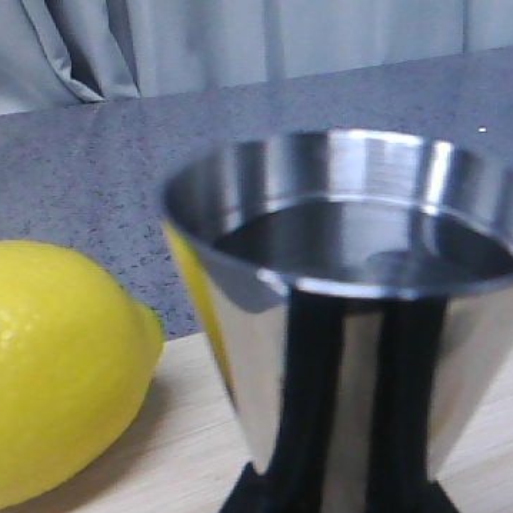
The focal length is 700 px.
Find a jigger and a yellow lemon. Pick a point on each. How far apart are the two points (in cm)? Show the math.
Jigger: at (367, 316), depth ~ 5.9 cm
Yellow lemon: at (3, 372), depth ~ 15.5 cm
Offset in the image plane ~ 7.7 cm
Depth offset = 15.5 - 5.9 = 9.6 cm
Total distance = sqrt(offset in the image plane**2 + depth offset**2) = sqrt(7.7**2 + 9.6**2) = 12.3 cm
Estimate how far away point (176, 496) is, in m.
0.191
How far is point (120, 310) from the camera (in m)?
0.179
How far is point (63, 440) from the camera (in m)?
0.168
